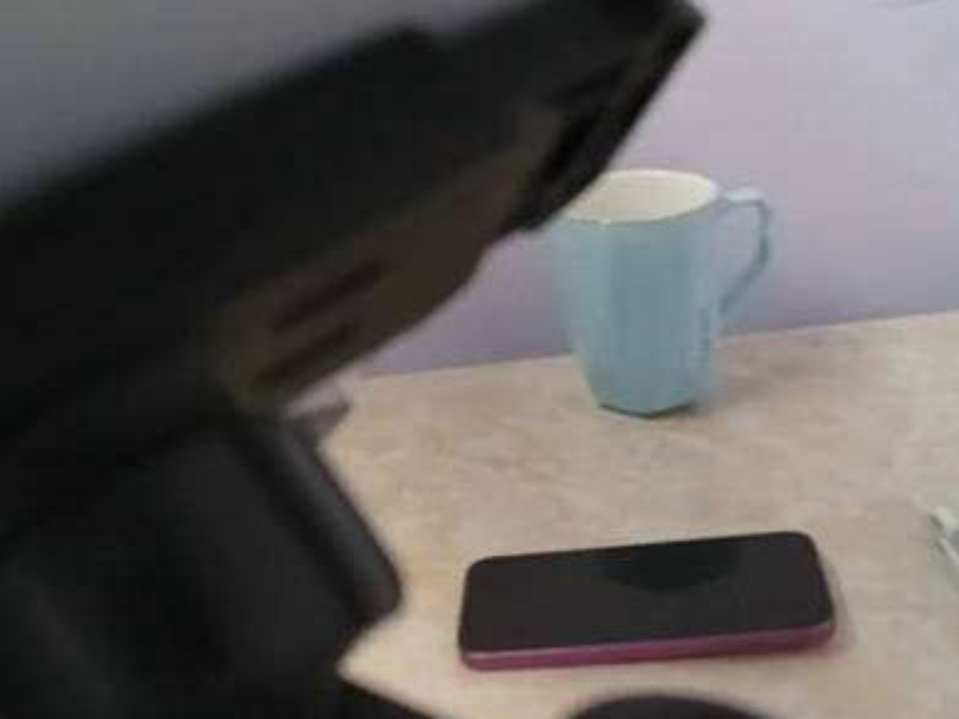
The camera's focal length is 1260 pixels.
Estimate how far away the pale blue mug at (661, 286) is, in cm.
65.6
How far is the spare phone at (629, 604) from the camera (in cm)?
49.7
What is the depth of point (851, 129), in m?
0.711
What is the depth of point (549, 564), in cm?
52.5
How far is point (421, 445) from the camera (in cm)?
65.4
